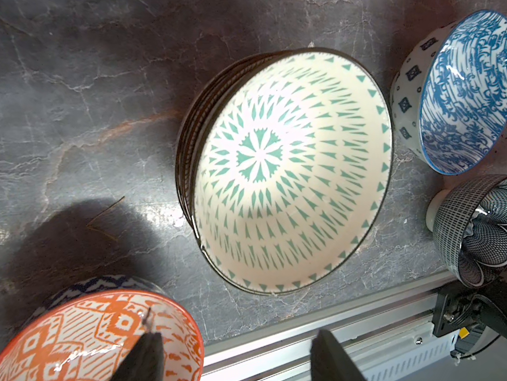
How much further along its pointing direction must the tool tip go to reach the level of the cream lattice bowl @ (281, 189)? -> 11.8 cm.
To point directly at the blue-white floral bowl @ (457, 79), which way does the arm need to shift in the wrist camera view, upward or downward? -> Up.
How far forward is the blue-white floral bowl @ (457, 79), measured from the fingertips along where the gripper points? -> 23.2 cm.
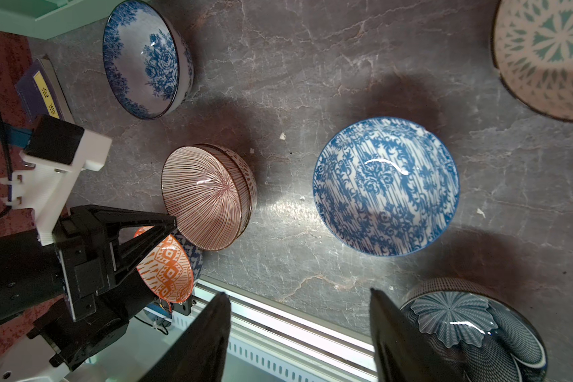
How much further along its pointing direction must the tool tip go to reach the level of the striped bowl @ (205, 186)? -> 19.5 cm.
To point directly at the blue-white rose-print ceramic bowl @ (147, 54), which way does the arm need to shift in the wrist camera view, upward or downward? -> Up.
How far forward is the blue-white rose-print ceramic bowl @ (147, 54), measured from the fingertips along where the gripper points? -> 26.7 cm.
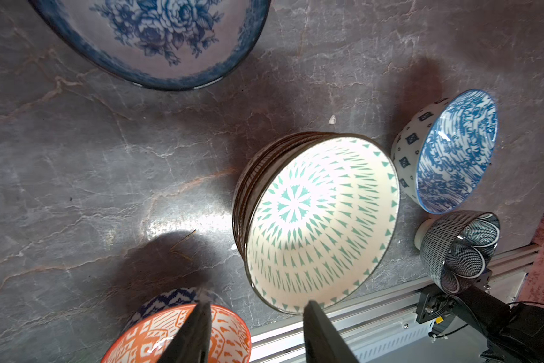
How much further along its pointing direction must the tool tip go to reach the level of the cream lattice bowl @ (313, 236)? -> 9.1 cm.
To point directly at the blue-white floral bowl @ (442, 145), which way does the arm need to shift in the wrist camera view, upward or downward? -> Up.
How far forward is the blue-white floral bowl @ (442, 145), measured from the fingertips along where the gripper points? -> 19.6 cm.
